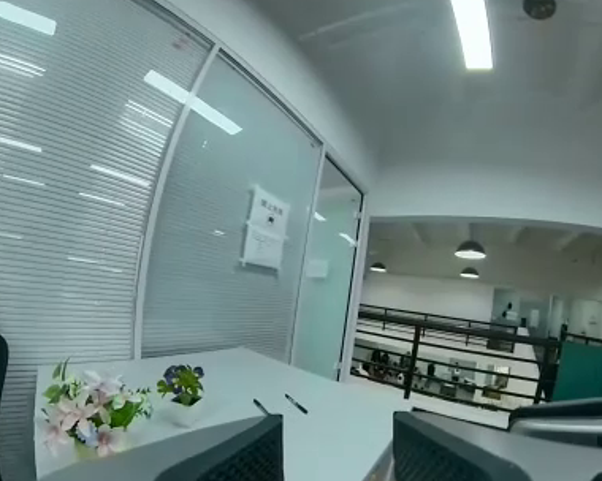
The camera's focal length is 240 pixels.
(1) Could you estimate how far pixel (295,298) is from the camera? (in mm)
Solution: Around 1748 mm.
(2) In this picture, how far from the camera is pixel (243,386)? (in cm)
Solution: It's about 76 cm away.
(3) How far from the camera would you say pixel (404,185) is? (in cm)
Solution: The camera is 263 cm from pixel (404,185).
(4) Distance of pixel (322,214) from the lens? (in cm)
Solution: Maybe 222 cm.
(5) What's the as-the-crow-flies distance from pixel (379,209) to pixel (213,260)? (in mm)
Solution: Looks like 2069 mm.
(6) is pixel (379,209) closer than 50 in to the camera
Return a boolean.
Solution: False
